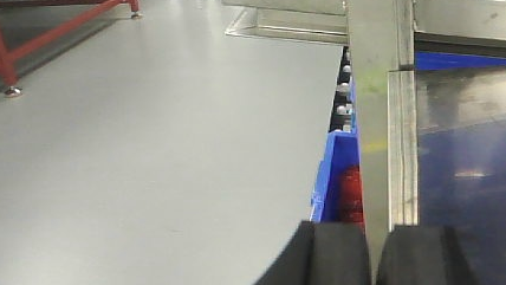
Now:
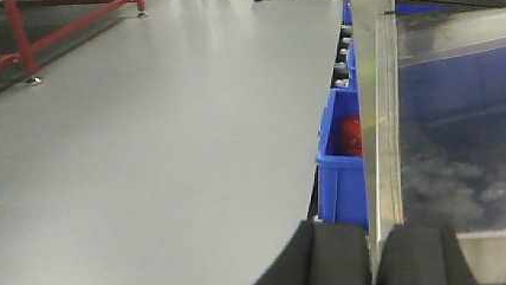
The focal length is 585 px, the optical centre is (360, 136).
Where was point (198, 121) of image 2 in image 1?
[186, 143]
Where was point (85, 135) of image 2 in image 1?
[60, 160]
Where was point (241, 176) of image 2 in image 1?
[231, 216]
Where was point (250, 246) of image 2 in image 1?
out of view
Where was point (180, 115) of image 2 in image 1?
[167, 136]
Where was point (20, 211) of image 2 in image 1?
out of view
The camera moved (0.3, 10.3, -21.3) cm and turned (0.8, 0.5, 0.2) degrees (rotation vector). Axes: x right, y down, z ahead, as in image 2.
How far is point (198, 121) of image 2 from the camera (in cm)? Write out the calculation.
Same point in image 1: (186, 143)
Lens distortion: small
Corrected for the turn = (186, 143) rotated by (-0.8, -0.5, -0.2) degrees = (180, 152)
Disparity in y = 152 - 121 = 31 px
Pixels from centre = 152 - 136 = 16 px
Depth = (focal length * move down - pixels from centre * move ahead) / disparity = (585 * 10.3 - 16 * (-21.3)) / 31 = (6025.5 - (-340.8)) / 31 = 6366.3 / 31 = 205.4 cm
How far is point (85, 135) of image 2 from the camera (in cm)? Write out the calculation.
Same point in image 1: (60, 160)
Lens distortion: small
Corrected for the turn = (60, 160) rotated by (-0.8, -0.5, -0.2) degrees = (53, 169)
Disparity in y = 169 - 135 = 34 px
Pixels from centre = 169 - 136 = 33 px
Depth = (focal length * move down - pixels from centre * move ahead) / disparity = (585 * 10.3 - 33 * (-21.3)) / 34 = (6025.5 - (-702.9)) / 34 = 6728.4 / 34 = 197.9 cm
